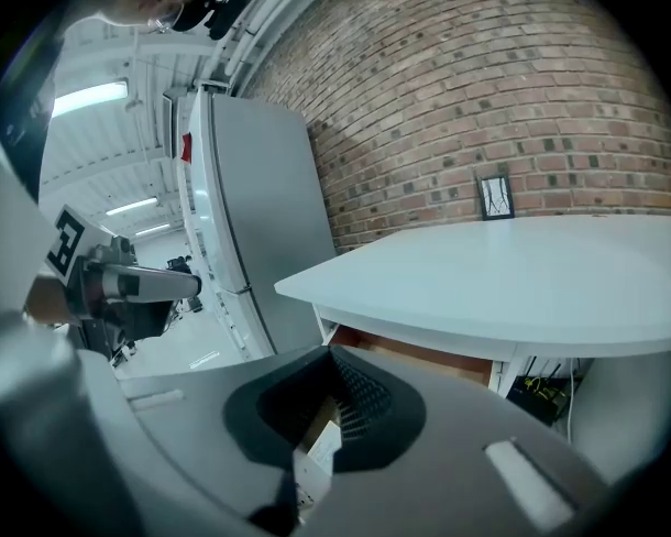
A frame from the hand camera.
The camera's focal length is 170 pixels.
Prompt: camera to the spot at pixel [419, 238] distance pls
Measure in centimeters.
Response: 42.9 cm

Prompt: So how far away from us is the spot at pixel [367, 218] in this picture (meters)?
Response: 0.790 m

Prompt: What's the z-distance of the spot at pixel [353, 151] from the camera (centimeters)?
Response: 70.6 cm

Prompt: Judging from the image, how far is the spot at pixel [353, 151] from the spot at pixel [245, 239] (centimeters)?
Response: 64.1 cm

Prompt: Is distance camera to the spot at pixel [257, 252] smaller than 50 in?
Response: yes

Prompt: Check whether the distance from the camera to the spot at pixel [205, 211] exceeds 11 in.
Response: yes

